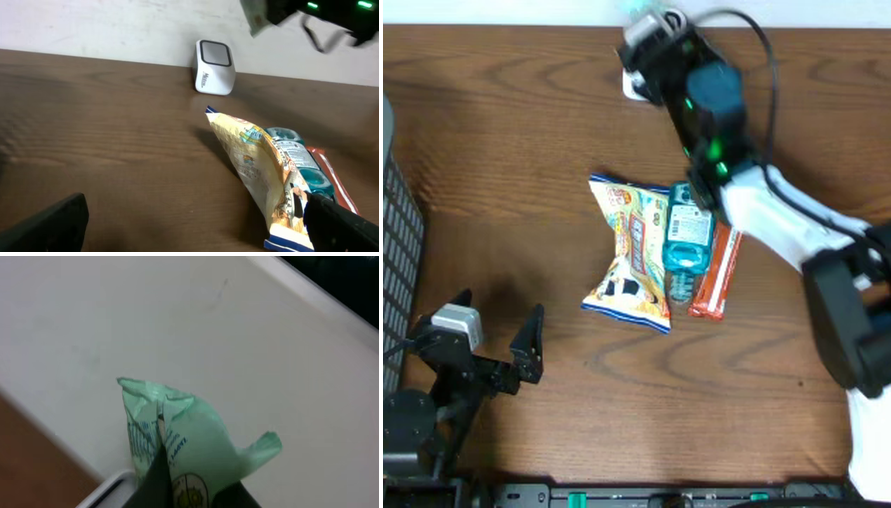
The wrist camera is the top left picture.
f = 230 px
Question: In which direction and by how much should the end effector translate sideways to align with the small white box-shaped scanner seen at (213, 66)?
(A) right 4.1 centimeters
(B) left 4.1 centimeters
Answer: (A)

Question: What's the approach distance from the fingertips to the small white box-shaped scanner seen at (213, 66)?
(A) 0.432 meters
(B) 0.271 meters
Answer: (A)

